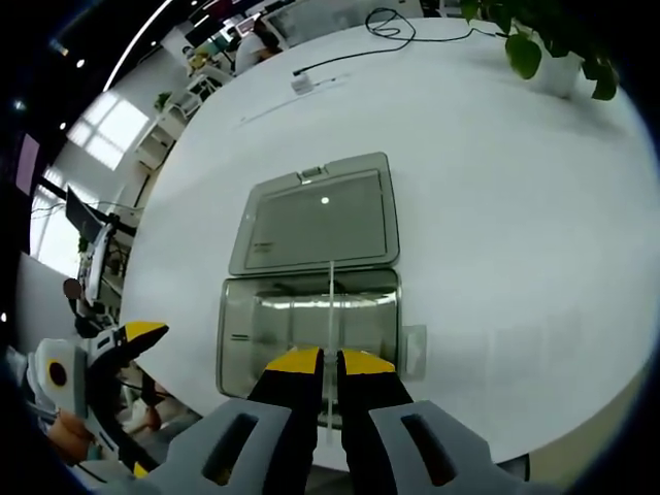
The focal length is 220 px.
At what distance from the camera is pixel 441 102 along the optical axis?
0.751 ft

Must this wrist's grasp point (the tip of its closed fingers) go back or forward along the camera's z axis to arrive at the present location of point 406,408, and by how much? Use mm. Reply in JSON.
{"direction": "back", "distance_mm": 68}

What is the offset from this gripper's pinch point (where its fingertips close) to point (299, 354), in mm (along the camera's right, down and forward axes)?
(-20, -11, -26)

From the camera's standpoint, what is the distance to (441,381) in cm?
13.8

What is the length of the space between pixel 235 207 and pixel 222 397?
0.270m

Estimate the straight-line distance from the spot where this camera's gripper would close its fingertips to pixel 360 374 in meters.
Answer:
0.045

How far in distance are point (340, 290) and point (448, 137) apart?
0.216 meters

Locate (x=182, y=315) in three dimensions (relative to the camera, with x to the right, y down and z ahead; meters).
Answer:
(-0.240, 0.102, 0.281)

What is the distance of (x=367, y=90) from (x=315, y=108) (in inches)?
3.88

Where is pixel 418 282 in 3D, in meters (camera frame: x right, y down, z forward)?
(0.074, 0.026, 0.175)

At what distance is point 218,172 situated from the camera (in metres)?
0.373

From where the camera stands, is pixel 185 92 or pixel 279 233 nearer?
pixel 279 233

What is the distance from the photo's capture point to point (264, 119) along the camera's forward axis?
38.2cm

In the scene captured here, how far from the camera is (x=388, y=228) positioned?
16.6cm

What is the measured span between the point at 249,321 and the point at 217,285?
88 mm

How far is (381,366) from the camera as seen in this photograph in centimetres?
8.8

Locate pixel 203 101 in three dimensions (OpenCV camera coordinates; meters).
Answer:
(-1.871, -2.213, 2.226)

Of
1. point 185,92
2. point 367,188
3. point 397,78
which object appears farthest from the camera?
point 185,92

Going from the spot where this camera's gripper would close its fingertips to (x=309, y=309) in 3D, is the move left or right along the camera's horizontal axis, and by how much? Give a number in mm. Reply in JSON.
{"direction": "left", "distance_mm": 24}

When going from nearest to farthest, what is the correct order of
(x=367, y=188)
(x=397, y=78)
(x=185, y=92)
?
(x=367, y=188) < (x=397, y=78) < (x=185, y=92)

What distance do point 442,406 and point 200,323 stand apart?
0.306 m

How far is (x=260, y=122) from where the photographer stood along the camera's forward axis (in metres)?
0.384

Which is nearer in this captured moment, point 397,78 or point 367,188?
point 367,188

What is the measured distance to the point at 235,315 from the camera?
0.199m

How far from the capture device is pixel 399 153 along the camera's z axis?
0.226 meters

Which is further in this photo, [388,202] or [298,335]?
[298,335]

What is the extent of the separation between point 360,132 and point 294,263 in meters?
0.198
